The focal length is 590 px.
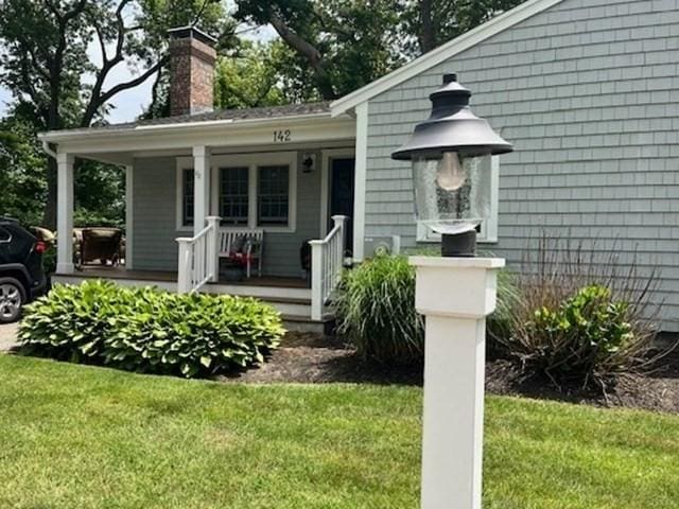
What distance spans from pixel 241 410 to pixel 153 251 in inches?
328

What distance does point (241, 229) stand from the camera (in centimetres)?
1105

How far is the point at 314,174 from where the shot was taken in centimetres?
1057

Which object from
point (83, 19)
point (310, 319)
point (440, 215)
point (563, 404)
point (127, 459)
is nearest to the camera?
point (440, 215)

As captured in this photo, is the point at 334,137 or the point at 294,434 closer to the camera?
the point at 294,434

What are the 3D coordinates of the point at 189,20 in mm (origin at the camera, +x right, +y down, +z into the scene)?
(-5804, -9044, 22859)

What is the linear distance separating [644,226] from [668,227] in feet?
0.76

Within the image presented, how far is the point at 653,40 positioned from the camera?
638 cm

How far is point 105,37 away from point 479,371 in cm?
2425

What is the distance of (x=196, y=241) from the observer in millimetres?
8641

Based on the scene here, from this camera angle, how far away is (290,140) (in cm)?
884

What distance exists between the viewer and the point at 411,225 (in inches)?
298

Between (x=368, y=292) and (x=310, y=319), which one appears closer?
(x=368, y=292)

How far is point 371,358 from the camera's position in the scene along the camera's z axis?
6.01 metres

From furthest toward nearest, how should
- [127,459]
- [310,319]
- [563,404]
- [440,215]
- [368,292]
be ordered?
[310,319]
[368,292]
[563,404]
[127,459]
[440,215]

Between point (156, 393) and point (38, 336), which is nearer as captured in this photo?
point (156, 393)

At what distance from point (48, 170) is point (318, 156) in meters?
14.1

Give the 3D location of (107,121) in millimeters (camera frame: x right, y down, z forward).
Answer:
(-9611, -5520, 24516)

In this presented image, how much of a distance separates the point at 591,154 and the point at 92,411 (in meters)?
5.67

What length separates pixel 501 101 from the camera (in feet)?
23.3

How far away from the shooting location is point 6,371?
5621 millimetres

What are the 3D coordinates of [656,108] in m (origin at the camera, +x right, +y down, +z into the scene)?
(3.41, -1.57, 6.36)

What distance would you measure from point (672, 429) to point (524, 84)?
4.31 metres
